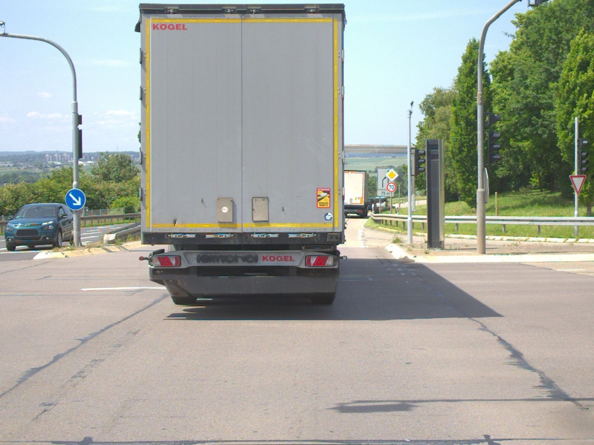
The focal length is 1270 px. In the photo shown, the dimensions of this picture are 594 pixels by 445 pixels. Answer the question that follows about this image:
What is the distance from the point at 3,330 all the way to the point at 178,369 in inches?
162

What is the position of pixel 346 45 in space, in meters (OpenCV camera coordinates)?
(0.60, -2.12, 15.31)

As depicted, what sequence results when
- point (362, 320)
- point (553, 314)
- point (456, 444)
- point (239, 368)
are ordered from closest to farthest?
1. point (456, 444)
2. point (239, 368)
3. point (362, 320)
4. point (553, 314)

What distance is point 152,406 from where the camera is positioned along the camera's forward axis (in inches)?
376

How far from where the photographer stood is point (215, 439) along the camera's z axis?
26.9 feet

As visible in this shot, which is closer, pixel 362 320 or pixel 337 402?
pixel 337 402

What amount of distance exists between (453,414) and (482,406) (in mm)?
412

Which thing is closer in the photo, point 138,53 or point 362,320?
point 138,53

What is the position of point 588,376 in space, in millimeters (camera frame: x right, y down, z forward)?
(2554, 1344, 11141)

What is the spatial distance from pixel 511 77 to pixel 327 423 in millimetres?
70919

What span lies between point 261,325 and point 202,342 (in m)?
2.05

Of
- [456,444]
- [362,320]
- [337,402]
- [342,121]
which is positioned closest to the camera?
[456,444]

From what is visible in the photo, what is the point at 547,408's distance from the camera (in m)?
9.43

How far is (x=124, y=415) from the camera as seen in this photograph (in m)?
9.26

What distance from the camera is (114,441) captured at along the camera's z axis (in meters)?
8.21

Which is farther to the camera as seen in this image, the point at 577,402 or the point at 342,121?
the point at 342,121

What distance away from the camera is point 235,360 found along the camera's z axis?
12355 millimetres

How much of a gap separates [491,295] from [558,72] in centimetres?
4611

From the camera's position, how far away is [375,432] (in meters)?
8.41

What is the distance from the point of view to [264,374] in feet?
37.2

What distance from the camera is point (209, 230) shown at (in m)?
15.4

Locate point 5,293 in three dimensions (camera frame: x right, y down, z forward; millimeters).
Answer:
(-4874, 1177, 21326)

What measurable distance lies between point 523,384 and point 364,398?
1620 mm
